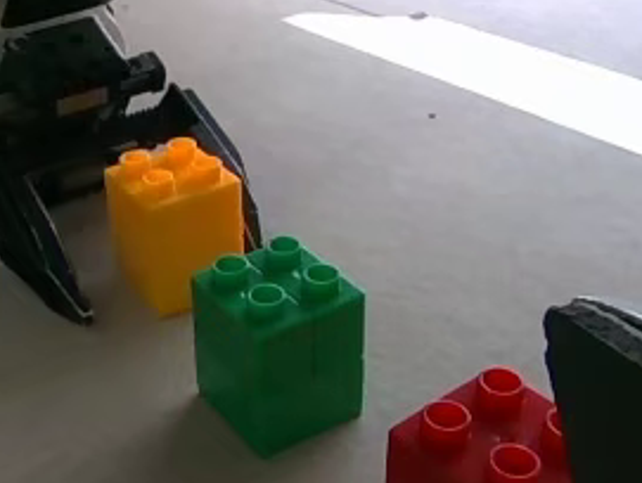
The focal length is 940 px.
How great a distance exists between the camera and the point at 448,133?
1.214 ft

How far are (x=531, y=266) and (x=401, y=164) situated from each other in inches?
2.95

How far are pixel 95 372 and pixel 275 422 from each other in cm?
5.8

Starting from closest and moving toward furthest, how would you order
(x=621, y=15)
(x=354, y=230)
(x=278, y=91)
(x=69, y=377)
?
1. (x=69, y=377)
2. (x=354, y=230)
3. (x=278, y=91)
4. (x=621, y=15)

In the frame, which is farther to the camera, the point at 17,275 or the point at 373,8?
the point at 373,8

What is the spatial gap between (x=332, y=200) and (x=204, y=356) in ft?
0.350

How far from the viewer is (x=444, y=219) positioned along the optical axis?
0.317m

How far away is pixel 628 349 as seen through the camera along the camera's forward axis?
0.296ft

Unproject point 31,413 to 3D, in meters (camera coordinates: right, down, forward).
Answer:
(-0.075, 0.045, 0.237)

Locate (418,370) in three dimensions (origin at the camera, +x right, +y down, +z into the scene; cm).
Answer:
(2.5, 3.4, 25.5)

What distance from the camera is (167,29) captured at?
18.86 inches

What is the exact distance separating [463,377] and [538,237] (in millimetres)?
72

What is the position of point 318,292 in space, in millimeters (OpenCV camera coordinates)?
(-1, 12, 220)

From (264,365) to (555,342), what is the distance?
0.119m

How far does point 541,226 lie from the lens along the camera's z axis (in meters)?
0.312

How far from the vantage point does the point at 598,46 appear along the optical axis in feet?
1.444

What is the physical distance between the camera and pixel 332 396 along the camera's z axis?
232mm

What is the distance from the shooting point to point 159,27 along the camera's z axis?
483 millimetres

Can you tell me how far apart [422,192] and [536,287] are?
6.4 centimetres

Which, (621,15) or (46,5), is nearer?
(46,5)

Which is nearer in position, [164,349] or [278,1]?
[164,349]

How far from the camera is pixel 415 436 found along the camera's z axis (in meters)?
0.185

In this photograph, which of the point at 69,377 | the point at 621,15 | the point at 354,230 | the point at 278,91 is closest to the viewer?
the point at 69,377
